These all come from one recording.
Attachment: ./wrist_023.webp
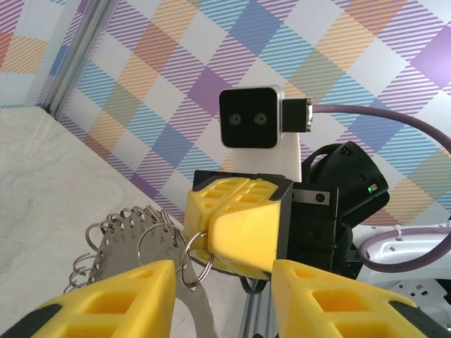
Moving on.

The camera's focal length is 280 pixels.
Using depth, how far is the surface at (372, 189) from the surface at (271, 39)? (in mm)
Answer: 490
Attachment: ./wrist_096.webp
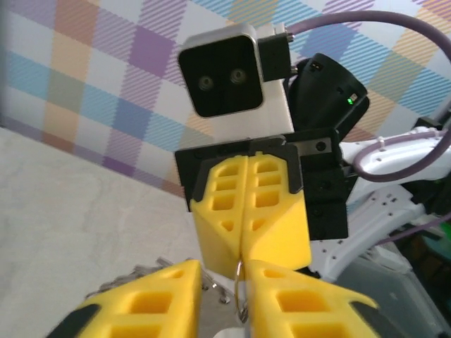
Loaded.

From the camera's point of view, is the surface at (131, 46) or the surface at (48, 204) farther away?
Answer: surface at (131, 46)
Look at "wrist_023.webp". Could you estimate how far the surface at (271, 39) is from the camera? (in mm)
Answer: 618
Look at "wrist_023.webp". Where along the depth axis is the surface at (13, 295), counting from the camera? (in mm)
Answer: 355
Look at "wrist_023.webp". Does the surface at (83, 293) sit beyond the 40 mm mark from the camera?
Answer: Yes.
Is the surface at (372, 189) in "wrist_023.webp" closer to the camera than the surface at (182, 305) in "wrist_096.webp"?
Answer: No.
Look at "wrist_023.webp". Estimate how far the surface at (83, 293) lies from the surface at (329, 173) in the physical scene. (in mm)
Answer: 221
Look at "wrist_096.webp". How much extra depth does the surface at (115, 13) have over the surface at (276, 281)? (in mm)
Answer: 522
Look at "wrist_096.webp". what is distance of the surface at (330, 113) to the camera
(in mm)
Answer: 223
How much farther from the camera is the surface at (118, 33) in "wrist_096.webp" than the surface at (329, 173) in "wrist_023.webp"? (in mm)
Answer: 370
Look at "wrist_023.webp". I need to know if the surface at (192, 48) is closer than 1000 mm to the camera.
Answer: Yes.
